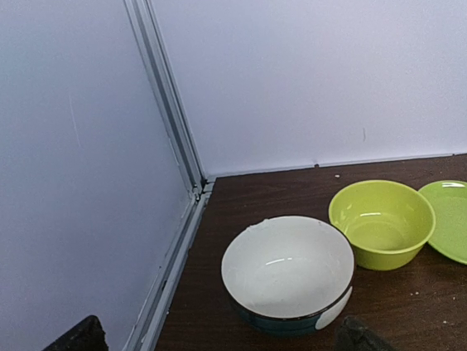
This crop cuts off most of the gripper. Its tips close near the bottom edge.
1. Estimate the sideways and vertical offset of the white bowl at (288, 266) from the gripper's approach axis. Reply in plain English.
Shift 0.068m to the right and 0.088m down.
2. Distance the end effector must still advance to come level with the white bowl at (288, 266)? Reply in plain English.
The white bowl is 0.146m ahead.
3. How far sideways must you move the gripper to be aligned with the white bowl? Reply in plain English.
0.068m to the right.
